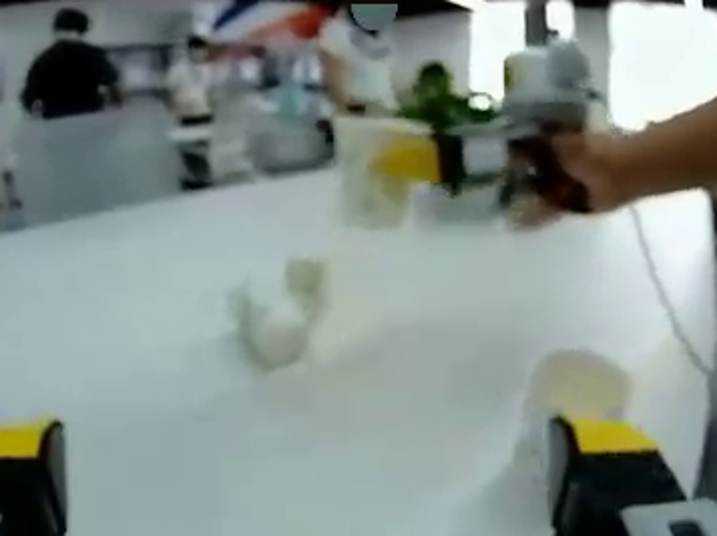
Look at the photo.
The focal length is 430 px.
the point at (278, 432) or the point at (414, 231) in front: The point at (278, 432).
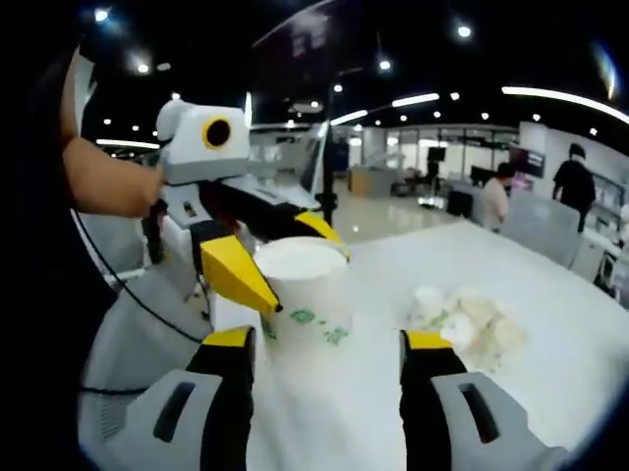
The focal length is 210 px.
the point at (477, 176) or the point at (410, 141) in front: The point at (477, 176).
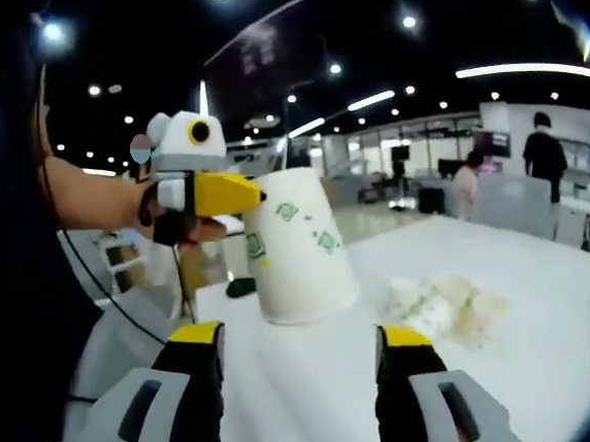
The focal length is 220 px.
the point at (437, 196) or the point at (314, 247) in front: The point at (314, 247).
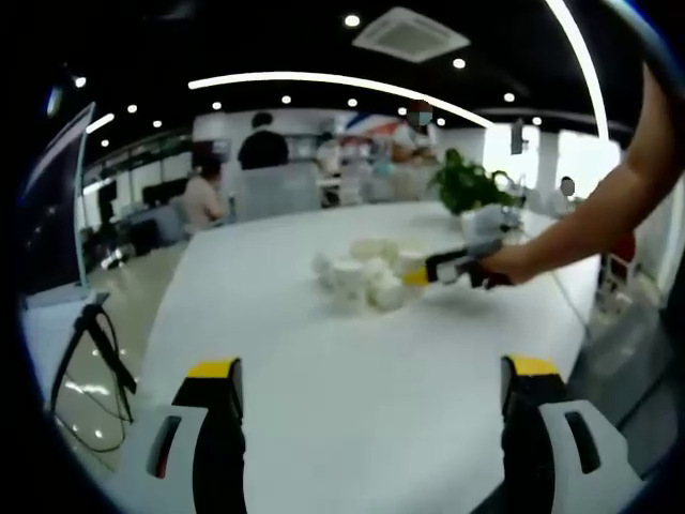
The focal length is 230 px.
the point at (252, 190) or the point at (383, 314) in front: The point at (383, 314).
